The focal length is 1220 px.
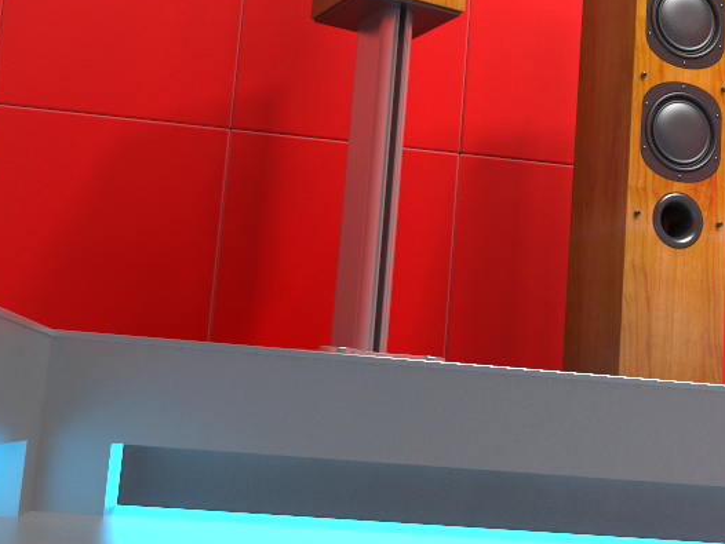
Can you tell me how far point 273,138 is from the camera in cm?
263

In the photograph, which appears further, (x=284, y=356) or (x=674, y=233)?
(x=674, y=233)

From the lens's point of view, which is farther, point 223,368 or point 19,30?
point 19,30

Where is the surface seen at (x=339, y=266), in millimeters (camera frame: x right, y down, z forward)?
(-40, -10, 2197)

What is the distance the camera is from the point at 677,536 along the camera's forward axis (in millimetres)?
2029

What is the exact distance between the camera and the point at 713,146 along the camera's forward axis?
85.1 inches

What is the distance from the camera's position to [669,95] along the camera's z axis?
84.4 inches

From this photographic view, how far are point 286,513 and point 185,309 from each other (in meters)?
0.72

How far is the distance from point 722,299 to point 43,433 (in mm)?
1168

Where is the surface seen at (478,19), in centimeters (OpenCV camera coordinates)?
(26, -56, 271)

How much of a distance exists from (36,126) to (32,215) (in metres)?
0.19

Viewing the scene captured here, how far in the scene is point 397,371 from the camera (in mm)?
1809

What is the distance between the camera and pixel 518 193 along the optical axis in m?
2.67

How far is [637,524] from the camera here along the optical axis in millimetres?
2025

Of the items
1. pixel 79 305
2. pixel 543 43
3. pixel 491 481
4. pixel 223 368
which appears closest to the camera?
pixel 223 368

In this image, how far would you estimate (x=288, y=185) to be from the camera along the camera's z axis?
262cm

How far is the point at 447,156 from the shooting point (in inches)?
105

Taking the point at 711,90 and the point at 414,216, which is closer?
the point at 711,90

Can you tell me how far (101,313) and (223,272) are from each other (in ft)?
0.86

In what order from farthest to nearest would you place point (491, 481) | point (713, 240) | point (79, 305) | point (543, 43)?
point (543, 43) > point (79, 305) > point (713, 240) > point (491, 481)

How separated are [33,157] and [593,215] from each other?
1.17 m

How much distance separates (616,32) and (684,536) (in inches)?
35.6

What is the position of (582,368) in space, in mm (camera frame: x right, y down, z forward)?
(399, 175, 2209)
